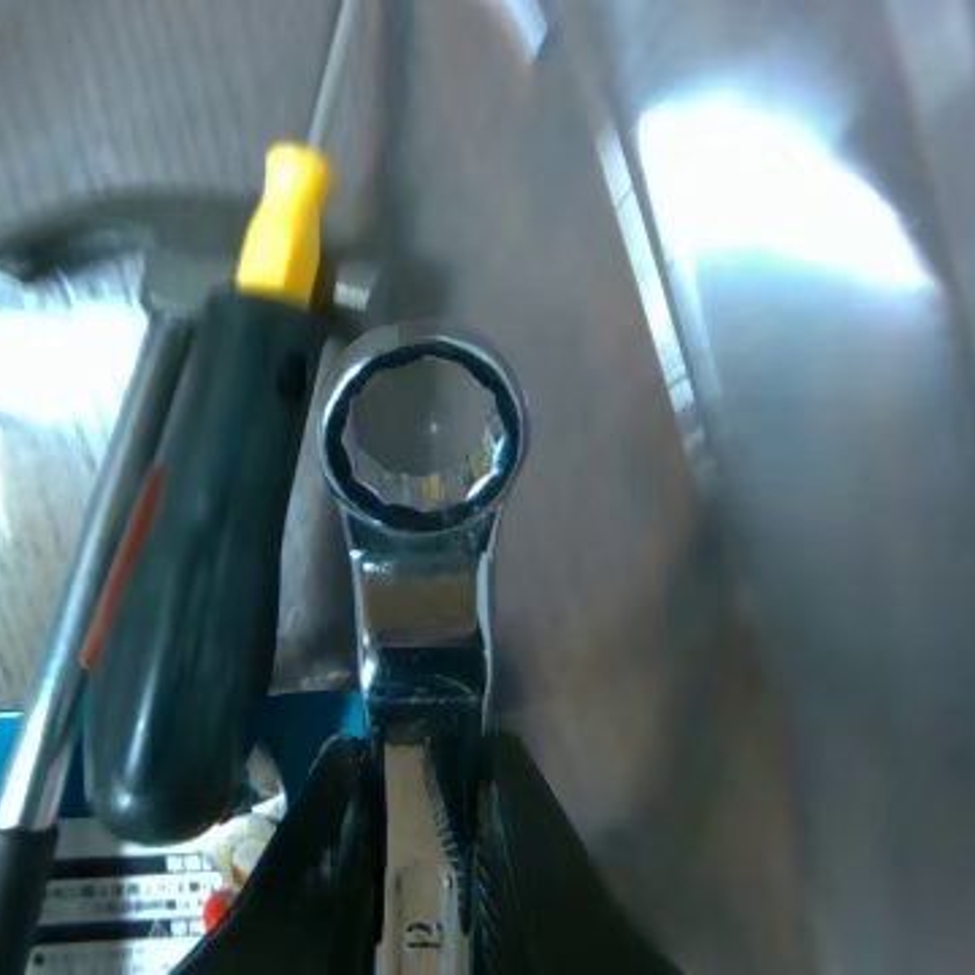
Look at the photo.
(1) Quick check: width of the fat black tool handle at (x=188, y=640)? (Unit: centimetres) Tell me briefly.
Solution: The fat black tool handle at (x=188, y=640) measures 2.0 cm across.
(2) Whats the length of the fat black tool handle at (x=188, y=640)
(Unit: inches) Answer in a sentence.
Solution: End to end, the fat black tool handle at (x=188, y=640) spans about 2.8 in.
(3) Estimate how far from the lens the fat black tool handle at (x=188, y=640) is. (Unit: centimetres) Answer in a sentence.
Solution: Relative to the camera, the fat black tool handle at (x=188, y=640) sits at a depth of 11.0 cm.
